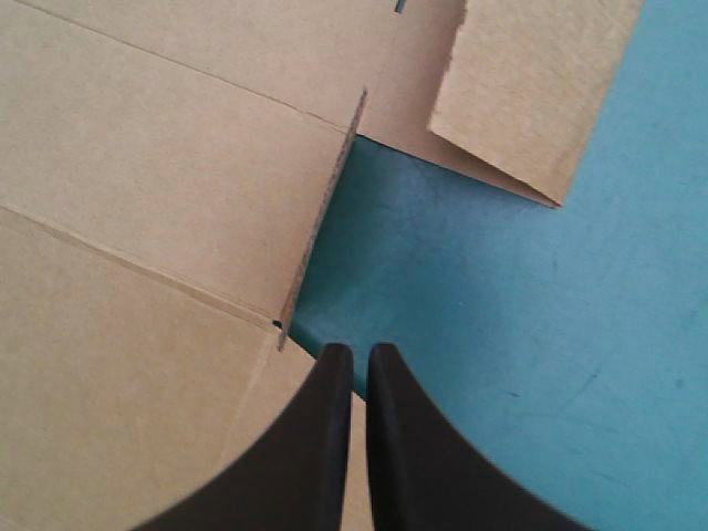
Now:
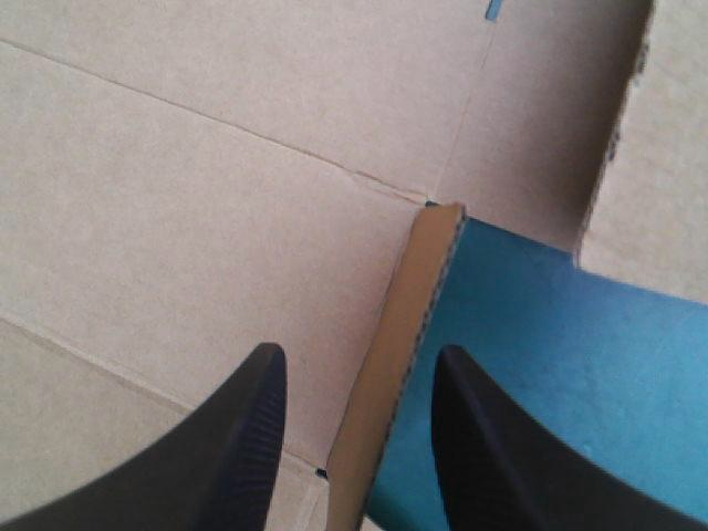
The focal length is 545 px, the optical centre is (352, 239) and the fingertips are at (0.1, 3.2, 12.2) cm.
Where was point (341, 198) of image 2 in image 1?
[294, 130]
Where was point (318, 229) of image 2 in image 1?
[277, 152]
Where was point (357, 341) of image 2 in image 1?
[304, 230]
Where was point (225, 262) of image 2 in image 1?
[207, 175]
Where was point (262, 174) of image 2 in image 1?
[237, 112]
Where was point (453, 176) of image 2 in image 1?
[372, 116]
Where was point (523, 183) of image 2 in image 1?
[417, 119]
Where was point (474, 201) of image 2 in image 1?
[386, 134]
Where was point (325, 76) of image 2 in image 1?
[286, 45]
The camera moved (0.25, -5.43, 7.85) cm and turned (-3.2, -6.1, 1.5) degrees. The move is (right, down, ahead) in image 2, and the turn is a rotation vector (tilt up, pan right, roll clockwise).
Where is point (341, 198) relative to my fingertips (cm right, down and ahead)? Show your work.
Same point in image 1: (294, 130)
Lens distortion: small
Corrected for the turn = (294, 130) rotated by (3.2, 6.1, -1.5) degrees = (349, 99)
Disparity in y = 99 - 198 = -99 px
Pixels from centre = 99 - 239 = -140 px
Depth = (focal length * move down - pixels from centre * move ahead) / disparity = (545 * (-5.43) - (-140) * 7.85) / (-99) = (-2959.35 - (-1099)) / (-99) = -1860.35 / (-99) = 18.8 cm
Right of the camera = (x - centre x) * depth / focal length = (341 - 352) * 18.8 / 545 = -0.4 cm
Down from the camera = (y - centre y) * depth / focal length = (198 - 239) * 18.8 / 545 = -1.4 cm
From the fingertips = (right, down, depth) - fingertips = (-0.4, -1.4, 18.8) - (0.1, 3.2, 12.2) = (-0.5, -4.6, 6.6) cm
Would the fingertips close on that exact spot? no
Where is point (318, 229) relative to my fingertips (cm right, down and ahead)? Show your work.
Same point in image 1: (277, 152)
Lens distortion: small
Corrected for the turn = (277, 152) rotated by (3.2, 6.1, -1.5) degrees = (332, 123)
Disparity in y = 123 - 229 = -106 px
Pixels from centre = 123 - 239 = -116 px
Depth = (focal length * move down - pixels from centre * move ahead) / disparity = (545 * (-5.43) - (-116) * 7.85) / (-106) = (-2959.35 - (-910.6)) / (-106) = -2048.75 / (-106) = 19.3 cm
Right of the camera = (x - centre x) * depth / focal length = (318 - 352) * 19.3 / 545 = -1.2 cm
Down from the camera = (y - centre y) * depth / focal length = (229 - 239) * 19.3 / 545 = -0.4 cm
From the fingertips = (right, down, depth) - fingertips = (-1.2, -0.4, 19.3) - (0.1, 3.2, 12.2) = (-1.3, -3.6, 7.1) cm
Would the fingertips close on that exact spot? no
